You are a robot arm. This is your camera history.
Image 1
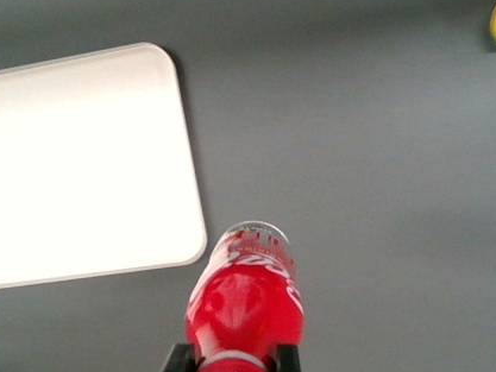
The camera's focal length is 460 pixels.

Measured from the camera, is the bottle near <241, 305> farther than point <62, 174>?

no

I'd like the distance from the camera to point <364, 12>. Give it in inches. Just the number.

19.7

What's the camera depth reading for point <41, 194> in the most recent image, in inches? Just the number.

22.4

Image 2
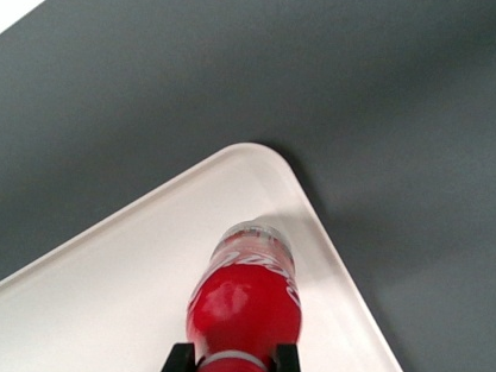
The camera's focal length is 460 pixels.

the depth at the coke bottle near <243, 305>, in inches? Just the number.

6.4

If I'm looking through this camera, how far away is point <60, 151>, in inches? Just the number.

13.0

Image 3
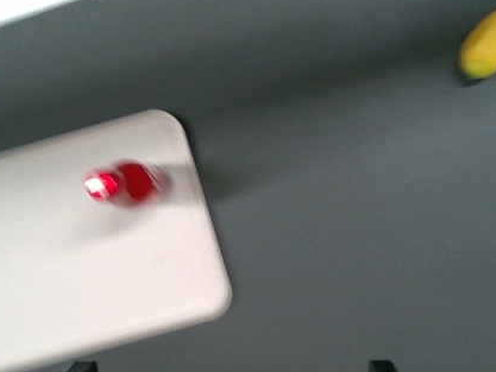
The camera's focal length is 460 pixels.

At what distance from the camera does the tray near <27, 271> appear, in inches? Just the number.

22.8

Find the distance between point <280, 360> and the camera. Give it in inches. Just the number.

22.6

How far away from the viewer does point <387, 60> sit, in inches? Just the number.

22.6

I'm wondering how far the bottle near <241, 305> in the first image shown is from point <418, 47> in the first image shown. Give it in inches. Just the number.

16.6

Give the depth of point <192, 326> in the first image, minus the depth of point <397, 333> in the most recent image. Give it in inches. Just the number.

-15.6

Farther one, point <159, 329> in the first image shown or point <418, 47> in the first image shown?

point <159, 329> in the first image shown

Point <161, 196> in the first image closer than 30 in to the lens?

yes

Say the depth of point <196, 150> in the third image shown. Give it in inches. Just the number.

22.7

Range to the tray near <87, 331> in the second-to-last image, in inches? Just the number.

12.9

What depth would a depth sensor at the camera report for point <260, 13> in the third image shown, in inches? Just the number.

22.7

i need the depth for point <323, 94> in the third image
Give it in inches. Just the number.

22.6

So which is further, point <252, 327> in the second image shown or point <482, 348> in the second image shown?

point <482, 348> in the second image shown

